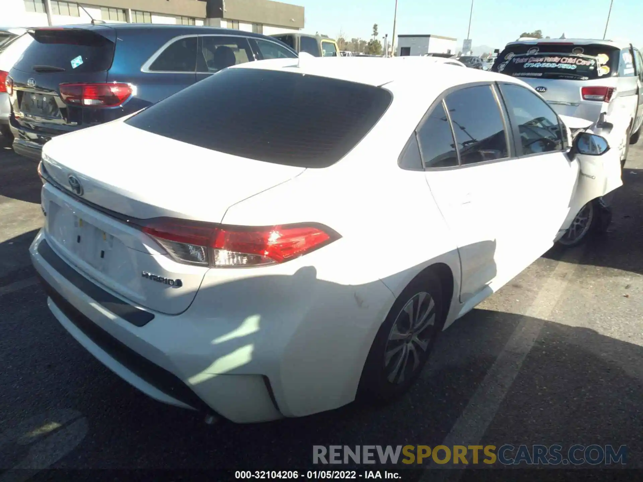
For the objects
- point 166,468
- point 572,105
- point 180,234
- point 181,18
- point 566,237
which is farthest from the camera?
point 181,18

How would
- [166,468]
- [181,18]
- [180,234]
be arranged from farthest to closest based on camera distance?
[181,18]
[166,468]
[180,234]

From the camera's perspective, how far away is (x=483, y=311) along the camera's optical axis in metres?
3.71

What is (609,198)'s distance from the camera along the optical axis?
4961 millimetres

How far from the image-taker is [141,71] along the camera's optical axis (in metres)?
4.96

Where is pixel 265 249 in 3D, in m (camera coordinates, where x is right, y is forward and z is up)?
(-0.20, 1.84, -0.03)

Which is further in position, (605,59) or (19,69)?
(605,59)

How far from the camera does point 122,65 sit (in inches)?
190

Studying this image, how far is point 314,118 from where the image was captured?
97.5 inches

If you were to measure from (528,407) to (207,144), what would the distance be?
2.10 metres

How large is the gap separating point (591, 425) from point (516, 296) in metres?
1.49

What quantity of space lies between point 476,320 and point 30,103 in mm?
4587

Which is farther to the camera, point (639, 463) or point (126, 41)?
point (126, 41)

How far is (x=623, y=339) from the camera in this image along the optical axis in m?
3.38

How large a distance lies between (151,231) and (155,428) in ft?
3.56

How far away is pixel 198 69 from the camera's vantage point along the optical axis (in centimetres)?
565

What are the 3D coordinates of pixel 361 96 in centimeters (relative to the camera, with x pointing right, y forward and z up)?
(20, 257, 72)

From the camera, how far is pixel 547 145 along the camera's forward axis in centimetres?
373

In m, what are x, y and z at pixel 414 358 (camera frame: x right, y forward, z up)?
(0.48, 2.66, -0.61)

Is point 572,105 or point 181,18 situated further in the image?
point 181,18

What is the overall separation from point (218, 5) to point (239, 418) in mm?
42093

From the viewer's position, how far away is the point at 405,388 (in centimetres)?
267

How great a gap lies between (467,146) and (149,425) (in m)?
2.17
